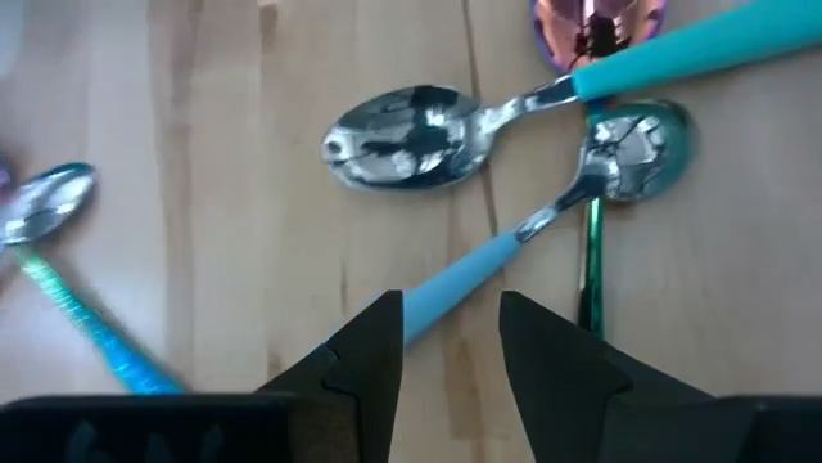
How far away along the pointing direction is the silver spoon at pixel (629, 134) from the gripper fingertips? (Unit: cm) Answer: About 3.7 cm
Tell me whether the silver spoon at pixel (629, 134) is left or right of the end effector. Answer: Right
